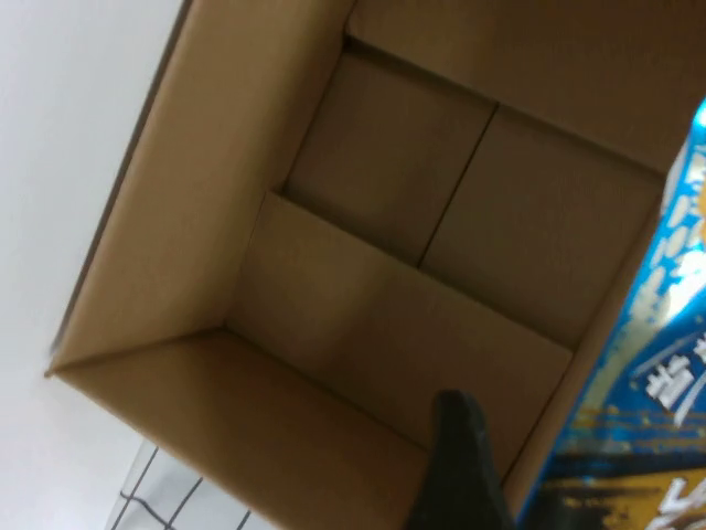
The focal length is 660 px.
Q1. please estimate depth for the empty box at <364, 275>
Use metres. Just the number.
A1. 0.388

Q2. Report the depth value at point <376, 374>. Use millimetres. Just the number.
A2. 392

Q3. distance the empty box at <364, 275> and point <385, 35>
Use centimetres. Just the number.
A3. 13.8

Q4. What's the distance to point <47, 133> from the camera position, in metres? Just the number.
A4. 0.269

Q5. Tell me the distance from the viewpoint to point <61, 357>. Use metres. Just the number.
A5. 0.317

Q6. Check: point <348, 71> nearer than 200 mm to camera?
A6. No.

